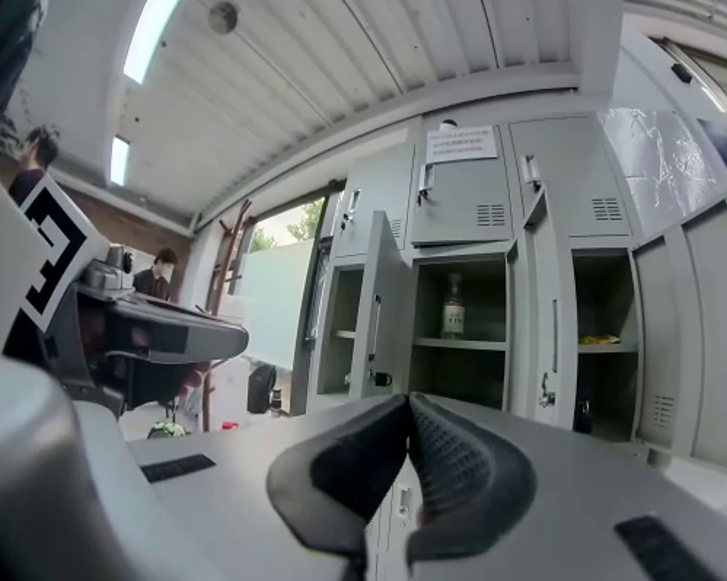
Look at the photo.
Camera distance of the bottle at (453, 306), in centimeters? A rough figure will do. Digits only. 59
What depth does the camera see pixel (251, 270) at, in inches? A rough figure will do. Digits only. 112
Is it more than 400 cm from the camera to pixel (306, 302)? No
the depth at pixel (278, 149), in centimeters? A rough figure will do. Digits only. 216
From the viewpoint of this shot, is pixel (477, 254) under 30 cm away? No
